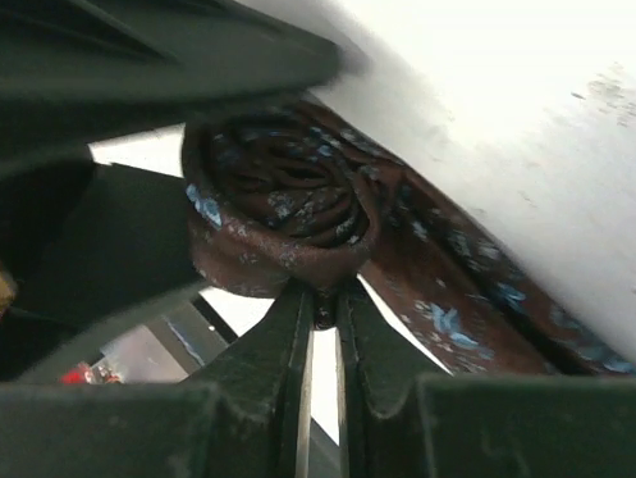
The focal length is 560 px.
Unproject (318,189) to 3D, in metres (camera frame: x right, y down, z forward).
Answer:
(0.000, -0.012, 0.132)

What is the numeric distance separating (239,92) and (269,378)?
0.064 m

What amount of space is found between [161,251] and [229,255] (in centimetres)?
4.8

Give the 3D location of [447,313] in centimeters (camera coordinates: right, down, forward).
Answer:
(3.4, 1.9, 14.5)

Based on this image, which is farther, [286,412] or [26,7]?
[26,7]

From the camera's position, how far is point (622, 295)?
0.116 metres

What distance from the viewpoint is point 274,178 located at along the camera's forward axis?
0.133 m

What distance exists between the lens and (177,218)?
0.181 meters

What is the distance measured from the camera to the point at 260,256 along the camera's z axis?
0.424 ft

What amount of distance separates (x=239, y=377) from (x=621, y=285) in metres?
0.083

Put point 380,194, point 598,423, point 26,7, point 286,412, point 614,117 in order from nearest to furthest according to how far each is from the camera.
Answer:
point 598,423 → point 286,412 → point 614,117 → point 26,7 → point 380,194

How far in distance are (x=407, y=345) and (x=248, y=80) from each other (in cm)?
6.4

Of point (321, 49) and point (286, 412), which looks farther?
point (321, 49)

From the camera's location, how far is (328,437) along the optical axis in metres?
0.312

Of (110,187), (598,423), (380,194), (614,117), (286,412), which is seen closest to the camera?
(598,423)

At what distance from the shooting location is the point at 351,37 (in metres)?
0.131

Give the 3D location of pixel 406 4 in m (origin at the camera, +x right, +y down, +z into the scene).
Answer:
(0.019, -0.049, 0.114)

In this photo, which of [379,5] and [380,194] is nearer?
[379,5]

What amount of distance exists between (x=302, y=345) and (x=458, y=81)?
6.3 centimetres

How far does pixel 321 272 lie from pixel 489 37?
0.060 meters

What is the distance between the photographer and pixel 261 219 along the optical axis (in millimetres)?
129

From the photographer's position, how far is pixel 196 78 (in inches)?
4.52

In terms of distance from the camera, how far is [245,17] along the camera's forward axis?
4.99 inches
